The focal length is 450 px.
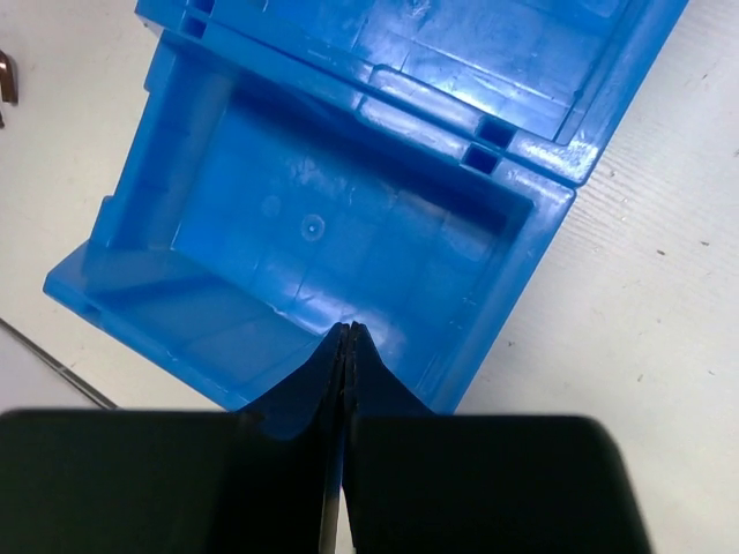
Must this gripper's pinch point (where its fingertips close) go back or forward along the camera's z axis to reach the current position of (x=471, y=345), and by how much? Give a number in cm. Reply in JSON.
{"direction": "forward", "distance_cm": 2.5}

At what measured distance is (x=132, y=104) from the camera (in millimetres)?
328

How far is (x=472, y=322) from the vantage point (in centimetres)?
17.6

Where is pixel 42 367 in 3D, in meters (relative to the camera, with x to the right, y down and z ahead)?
(-0.276, 0.070, 0.376)

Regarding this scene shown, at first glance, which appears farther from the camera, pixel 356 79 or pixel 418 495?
pixel 356 79

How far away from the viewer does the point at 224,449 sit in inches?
1.28

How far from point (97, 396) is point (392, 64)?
34.0 cm

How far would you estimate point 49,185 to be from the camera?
0.36 meters

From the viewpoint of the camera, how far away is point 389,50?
0.907 feet

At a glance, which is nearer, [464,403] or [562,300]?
[562,300]

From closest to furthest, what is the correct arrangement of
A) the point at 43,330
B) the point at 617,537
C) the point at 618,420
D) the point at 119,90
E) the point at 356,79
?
the point at 617,537 < the point at 356,79 < the point at 618,420 < the point at 119,90 < the point at 43,330

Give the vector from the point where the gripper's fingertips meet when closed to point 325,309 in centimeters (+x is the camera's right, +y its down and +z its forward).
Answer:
(-2.4, 0.1, 15.6)

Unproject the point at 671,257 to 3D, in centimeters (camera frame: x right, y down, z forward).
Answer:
(16.9, -1.5, 25.1)

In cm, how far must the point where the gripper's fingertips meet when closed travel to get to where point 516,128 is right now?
9.5

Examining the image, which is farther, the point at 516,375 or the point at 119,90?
the point at 119,90

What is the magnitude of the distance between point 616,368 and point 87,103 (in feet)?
1.35

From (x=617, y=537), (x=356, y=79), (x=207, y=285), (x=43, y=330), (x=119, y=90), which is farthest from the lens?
(x=43, y=330)

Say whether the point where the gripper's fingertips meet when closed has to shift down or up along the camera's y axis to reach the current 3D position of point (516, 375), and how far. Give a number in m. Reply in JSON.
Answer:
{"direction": "down", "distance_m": 0.040}

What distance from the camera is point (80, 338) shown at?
364 mm

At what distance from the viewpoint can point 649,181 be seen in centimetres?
25.0

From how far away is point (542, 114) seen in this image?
0.847 ft

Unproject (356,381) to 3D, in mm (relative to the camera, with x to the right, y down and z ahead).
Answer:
(-3, 20, 95)

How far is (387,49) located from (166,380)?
0.28m

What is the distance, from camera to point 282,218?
1.005 feet

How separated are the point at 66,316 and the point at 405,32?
0.34 m

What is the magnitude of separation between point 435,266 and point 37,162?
12.83 inches

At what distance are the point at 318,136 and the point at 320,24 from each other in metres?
0.07
